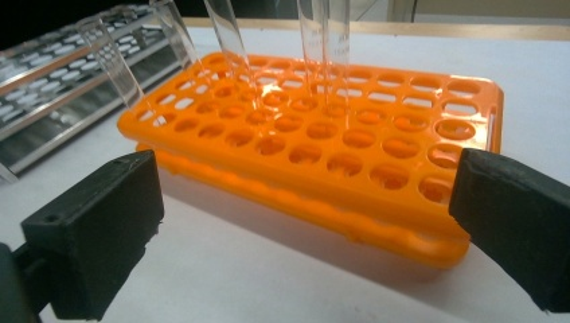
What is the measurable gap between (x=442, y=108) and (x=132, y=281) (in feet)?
0.691

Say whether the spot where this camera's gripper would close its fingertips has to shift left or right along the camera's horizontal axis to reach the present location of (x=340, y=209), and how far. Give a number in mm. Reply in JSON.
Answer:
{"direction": "right", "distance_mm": 20}

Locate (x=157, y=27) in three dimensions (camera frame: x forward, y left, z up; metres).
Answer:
(0.346, 0.151, 0.159)

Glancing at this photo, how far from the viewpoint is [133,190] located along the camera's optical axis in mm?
75

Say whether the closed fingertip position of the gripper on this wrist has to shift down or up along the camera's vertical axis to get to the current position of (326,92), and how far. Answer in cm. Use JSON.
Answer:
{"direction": "up", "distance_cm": 5.3}

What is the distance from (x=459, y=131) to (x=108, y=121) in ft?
1.065

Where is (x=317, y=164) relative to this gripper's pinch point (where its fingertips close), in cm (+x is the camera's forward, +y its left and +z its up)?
(3.8, -0.8, 0.5)

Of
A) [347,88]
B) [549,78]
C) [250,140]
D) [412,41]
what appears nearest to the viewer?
[250,140]

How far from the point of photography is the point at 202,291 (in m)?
0.161

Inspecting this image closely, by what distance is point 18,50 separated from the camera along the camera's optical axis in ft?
0.972

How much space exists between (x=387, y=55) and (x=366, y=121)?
19.9 centimetres

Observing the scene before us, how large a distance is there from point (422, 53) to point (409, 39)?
42mm

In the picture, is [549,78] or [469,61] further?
[469,61]

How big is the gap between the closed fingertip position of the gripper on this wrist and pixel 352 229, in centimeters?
5.5

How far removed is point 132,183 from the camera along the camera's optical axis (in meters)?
0.074

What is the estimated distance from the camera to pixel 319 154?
0.160 m

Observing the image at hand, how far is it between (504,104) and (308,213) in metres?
0.200

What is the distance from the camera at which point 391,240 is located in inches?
5.59

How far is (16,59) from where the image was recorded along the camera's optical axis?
0.915ft

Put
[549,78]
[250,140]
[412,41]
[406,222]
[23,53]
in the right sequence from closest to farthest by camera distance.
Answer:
[406,222] < [250,140] < [549,78] < [23,53] < [412,41]

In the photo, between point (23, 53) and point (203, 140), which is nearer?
point (203, 140)

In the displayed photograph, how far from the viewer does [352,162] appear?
0.495 ft

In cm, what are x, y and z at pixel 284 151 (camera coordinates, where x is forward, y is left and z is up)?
(16.2, 0.0, 0.5)

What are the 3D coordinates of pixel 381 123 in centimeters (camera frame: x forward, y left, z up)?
(17.0, -5.6, 2.2)

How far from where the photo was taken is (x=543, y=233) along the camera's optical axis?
0.060m

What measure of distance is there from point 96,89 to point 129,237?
0.293m

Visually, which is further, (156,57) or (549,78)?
(156,57)
